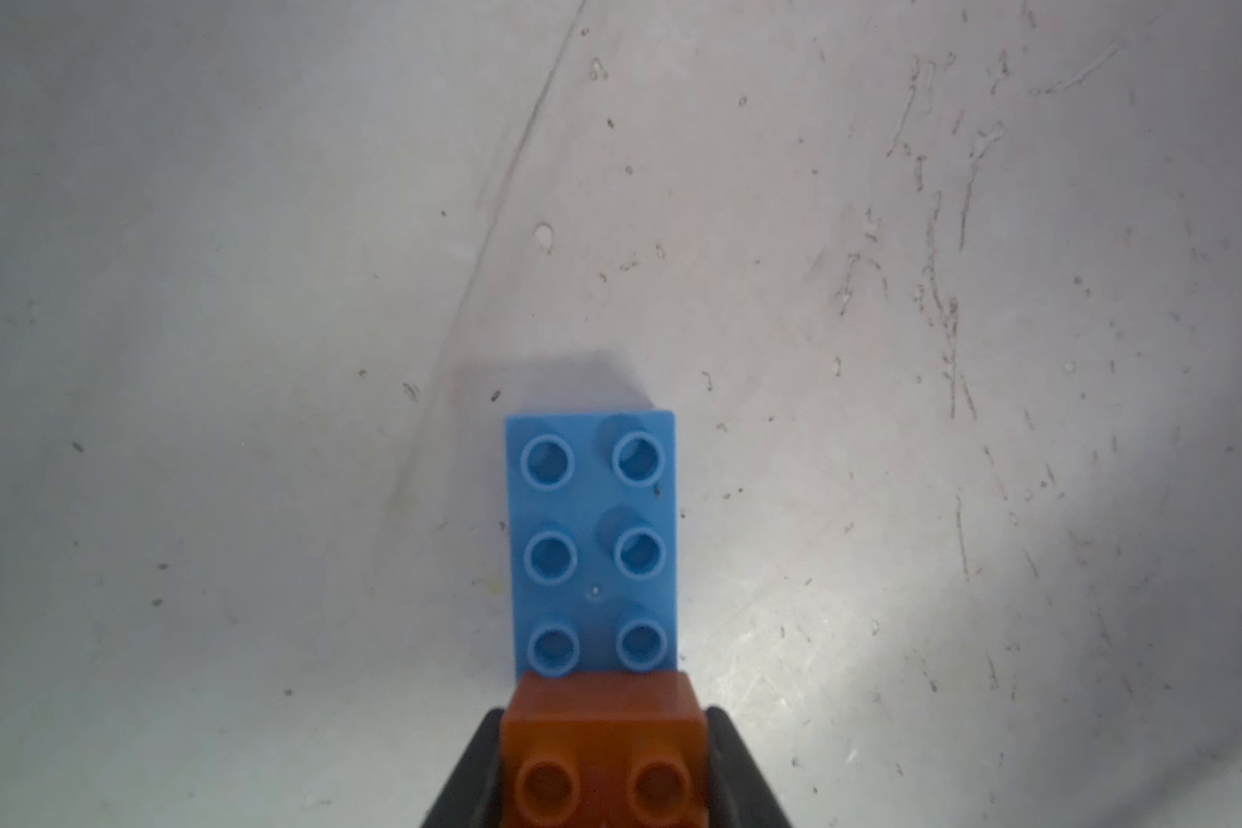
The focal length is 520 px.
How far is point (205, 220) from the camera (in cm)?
10.3
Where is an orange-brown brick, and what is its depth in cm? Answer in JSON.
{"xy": [603, 742], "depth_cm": 7.8}
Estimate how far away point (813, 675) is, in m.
0.12
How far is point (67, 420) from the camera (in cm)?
10.5
